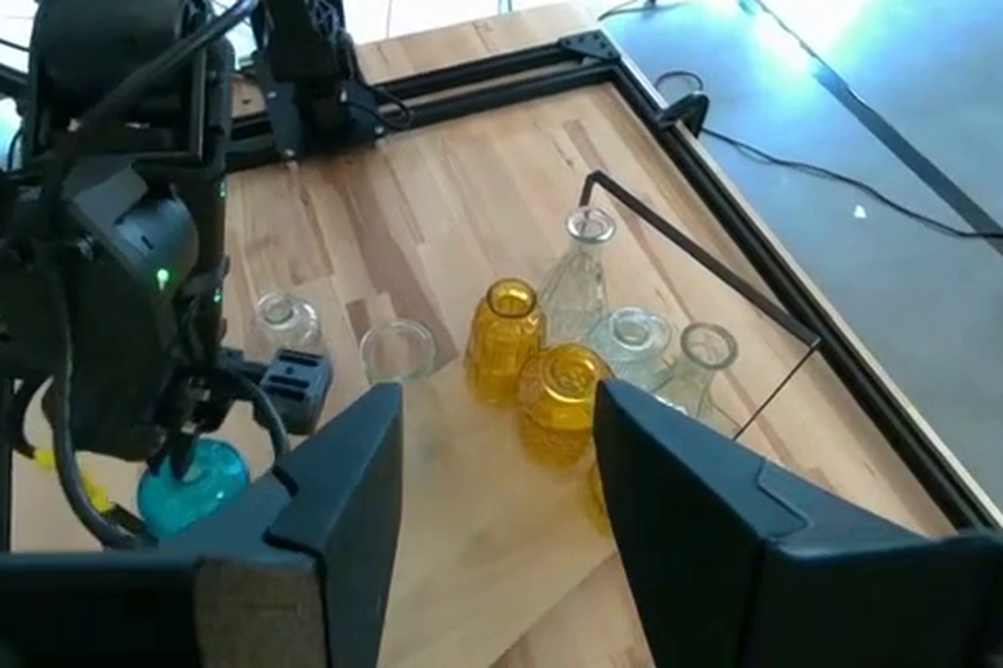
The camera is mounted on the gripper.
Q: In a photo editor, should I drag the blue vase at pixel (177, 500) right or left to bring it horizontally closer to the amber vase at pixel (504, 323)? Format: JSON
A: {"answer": "right"}
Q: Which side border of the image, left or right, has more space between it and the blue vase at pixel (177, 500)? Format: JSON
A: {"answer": "right"}
